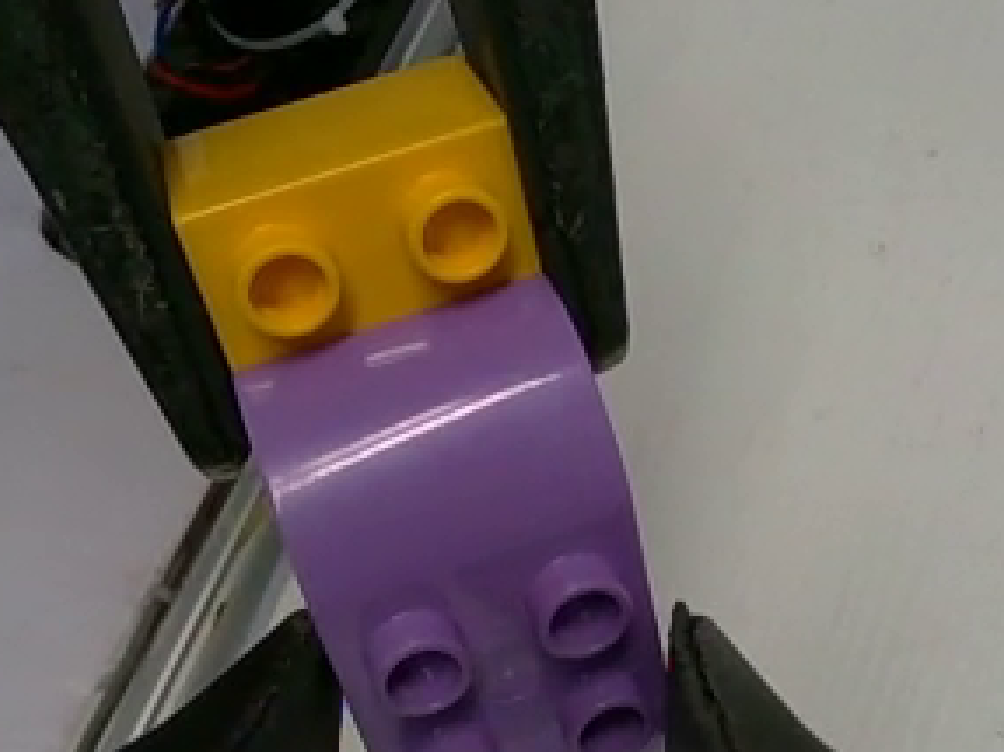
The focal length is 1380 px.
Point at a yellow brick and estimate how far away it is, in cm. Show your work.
Pixel: (348, 211)
Opposite edges: (189, 260), (513, 159)
Apparent span = √((513 - 189)² + (260 - 159)²) = 339 px
True span ≈ 3.1 cm
Depth = focal length × true span / apparent span = 1380 × 3.1 / 339 = 12.6 cm
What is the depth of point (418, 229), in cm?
12.3
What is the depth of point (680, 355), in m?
0.393
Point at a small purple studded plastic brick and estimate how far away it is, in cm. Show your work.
Pixel: (442, 466)
Opposite edges: (312, 614), (630, 508)
Apparent span = √((630 - 312)² + (614 - 508)²) = 335 px
True span ≈ 3.1 cm
Depth = focal length × true span / apparent span = 1380 × 3.1 / 335 = 12.8 cm
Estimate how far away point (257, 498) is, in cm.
41.9
